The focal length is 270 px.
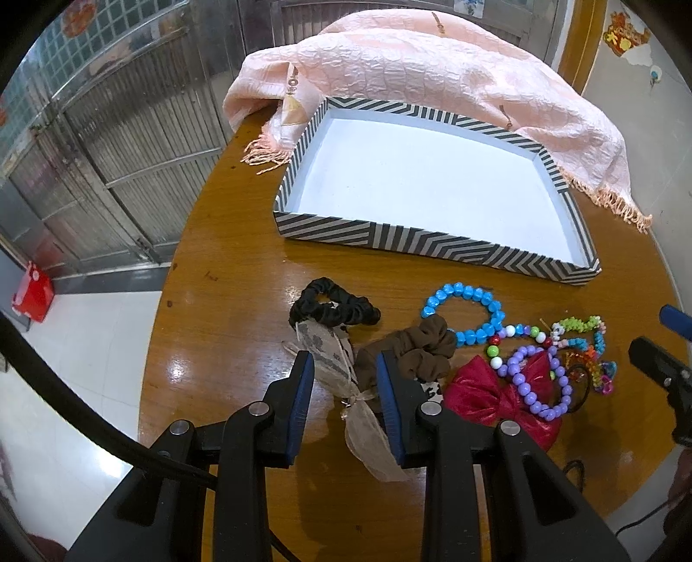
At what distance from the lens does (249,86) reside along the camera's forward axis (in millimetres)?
264

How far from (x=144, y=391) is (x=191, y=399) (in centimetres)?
5.5

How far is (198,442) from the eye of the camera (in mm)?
64

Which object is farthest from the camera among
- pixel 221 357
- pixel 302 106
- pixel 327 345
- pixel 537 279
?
pixel 302 106

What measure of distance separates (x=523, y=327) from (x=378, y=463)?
6.21 inches

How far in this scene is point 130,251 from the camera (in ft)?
3.59

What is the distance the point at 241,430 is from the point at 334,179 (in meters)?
0.25

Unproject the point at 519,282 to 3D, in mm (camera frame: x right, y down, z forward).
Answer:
(164, -7, 213)

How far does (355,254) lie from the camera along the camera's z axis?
225mm

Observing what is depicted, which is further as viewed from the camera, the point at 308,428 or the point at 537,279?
the point at 537,279

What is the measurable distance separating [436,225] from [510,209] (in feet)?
0.35

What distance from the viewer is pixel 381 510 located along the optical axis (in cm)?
13.4

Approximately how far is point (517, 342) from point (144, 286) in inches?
61.28

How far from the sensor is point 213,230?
0.790ft

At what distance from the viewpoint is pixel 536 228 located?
0.24 meters

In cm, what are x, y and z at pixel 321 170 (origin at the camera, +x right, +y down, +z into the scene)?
(-2.8, -13.1, 26.9)

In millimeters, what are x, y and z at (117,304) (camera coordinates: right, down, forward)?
(-1283, 83, 1079)

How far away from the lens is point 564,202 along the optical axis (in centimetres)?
24.0

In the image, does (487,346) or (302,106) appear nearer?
(487,346)

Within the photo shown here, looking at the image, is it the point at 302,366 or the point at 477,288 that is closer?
the point at 302,366

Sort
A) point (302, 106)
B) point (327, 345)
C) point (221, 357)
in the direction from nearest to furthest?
point (327, 345)
point (221, 357)
point (302, 106)

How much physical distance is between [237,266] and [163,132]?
76.5cm

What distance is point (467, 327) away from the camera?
0.19 m
